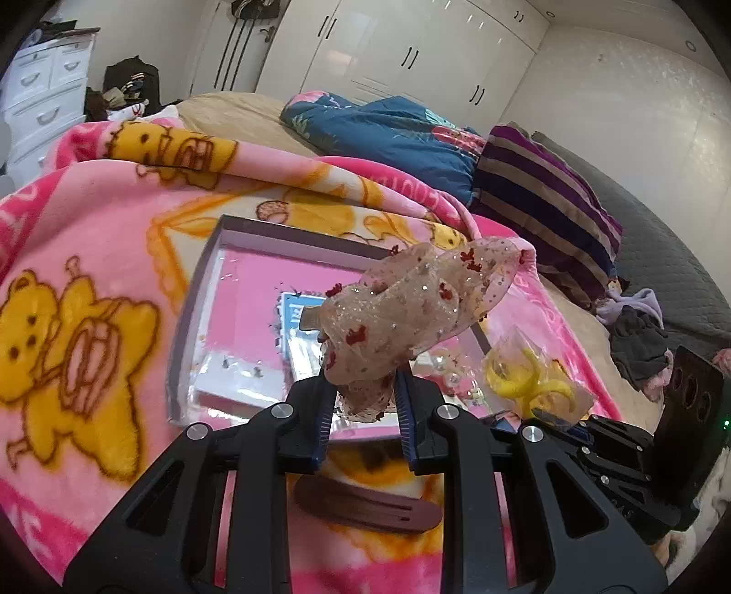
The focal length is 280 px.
Less than 300mm from the camera: is that where the spot at pixel x=222, y=303 is? True or false?
True
Less than 3800mm from the camera: is that where the spot at pixel x=361, y=90 is? True or false?
True
Less than 80mm from the camera: is that where the spot at pixel x=356, y=299 is? True or false?
False
